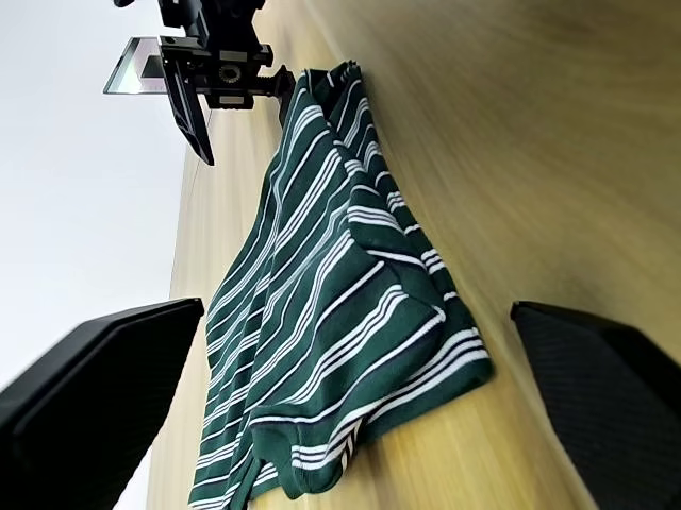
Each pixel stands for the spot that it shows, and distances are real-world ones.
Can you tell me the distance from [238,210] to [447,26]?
0.312m

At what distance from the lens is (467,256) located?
0.118 meters

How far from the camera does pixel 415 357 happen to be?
0.115 m

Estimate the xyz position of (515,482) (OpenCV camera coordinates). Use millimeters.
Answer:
(49, 60, 93)

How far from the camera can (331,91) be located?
0.207 metres

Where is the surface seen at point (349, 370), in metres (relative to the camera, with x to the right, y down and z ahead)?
(0.001, 0.040, 0.138)

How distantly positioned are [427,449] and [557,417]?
0.200 ft

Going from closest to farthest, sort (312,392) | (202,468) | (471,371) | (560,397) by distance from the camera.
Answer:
(560,397), (471,371), (312,392), (202,468)

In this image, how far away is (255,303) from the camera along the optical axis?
10.92 inches

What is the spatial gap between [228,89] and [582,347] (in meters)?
0.317

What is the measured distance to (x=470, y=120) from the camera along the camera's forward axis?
0.127 meters

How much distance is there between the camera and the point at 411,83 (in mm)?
163

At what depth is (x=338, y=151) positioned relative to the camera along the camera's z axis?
7.36 inches

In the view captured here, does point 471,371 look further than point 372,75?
No

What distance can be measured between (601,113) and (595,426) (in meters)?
0.083

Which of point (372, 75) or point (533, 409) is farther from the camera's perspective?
point (372, 75)

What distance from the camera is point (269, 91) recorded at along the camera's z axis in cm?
30.6

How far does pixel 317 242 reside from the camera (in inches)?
7.97

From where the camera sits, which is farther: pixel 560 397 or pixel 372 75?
pixel 372 75

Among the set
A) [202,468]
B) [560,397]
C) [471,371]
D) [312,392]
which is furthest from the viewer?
[202,468]

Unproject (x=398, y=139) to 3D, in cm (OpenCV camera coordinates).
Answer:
(2.6, -6.9, 16.3)

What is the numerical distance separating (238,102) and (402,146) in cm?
20.9

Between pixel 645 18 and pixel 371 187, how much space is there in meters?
0.106
